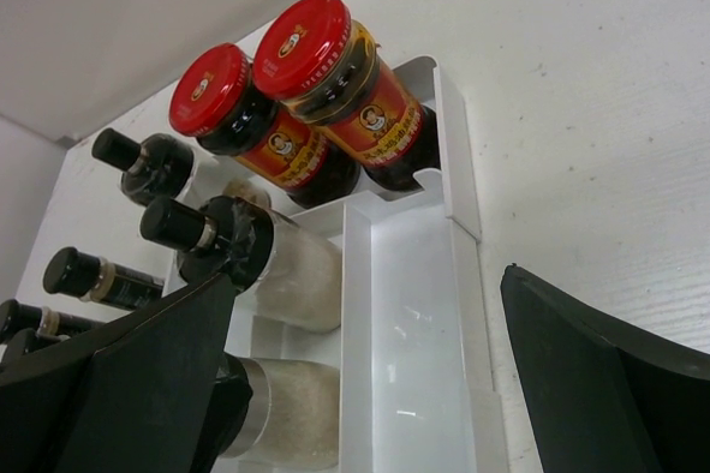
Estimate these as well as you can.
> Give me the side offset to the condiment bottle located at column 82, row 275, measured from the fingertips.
Left 24.2 centimetres.
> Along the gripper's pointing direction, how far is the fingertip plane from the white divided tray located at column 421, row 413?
0.9 centimetres.
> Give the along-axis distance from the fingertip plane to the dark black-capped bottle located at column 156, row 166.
17.4 centimetres.
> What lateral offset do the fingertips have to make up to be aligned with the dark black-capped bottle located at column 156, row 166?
Left 16.0 centimetres.
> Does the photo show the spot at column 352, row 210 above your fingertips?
Yes.
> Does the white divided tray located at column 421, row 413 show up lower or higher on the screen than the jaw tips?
Lower.
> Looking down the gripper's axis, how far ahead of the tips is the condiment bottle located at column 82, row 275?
13.4 centimetres.
